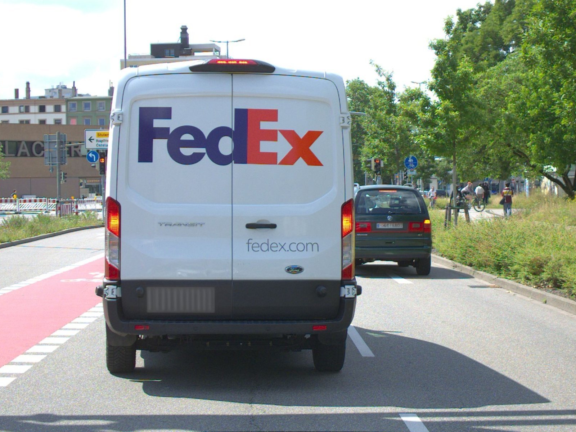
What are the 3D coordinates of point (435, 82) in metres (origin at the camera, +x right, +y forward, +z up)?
(3.77, 31.42, 3.37)

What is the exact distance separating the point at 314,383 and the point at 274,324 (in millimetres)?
1026

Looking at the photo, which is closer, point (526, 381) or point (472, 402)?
point (472, 402)

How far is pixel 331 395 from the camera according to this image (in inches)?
367

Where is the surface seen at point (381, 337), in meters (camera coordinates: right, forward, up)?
(1.01, 13.32, -1.30)

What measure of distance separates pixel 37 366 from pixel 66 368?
0.27 meters

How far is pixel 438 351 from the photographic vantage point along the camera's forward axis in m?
12.1

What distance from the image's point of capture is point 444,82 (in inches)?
1236

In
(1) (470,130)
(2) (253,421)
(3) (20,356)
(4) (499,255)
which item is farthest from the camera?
(1) (470,130)

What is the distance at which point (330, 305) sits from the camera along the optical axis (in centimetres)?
925

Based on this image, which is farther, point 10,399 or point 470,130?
point 470,130

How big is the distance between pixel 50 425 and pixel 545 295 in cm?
1135

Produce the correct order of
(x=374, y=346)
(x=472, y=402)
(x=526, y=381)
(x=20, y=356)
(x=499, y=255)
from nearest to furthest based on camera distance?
(x=472, y=402)
(x=526, y=381)
(x=20, y=356)
(x=374, y=346)
(x=499, y=255)

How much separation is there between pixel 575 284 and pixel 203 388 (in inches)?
341

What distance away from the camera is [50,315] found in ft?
49.9

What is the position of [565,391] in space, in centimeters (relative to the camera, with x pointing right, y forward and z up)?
(216, 961, -136)

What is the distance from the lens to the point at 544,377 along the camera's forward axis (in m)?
10.3

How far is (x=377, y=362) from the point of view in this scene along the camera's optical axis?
36.9 feet

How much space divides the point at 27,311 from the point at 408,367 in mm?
6558

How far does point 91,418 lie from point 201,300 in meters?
1.35

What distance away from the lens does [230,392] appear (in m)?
9.50

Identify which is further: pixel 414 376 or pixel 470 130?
pixel 470 130

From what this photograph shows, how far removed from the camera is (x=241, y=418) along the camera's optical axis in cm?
841
